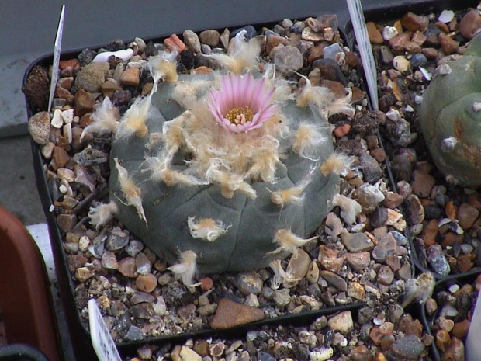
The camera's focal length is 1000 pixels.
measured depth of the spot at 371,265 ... 0.340 meters
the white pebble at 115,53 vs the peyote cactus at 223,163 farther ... the white pebble
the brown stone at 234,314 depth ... 0.324 meters
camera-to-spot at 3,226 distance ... 0.346 meters
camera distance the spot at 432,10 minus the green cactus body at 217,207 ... 0.103 meters
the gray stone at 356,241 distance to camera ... 0.340 meters
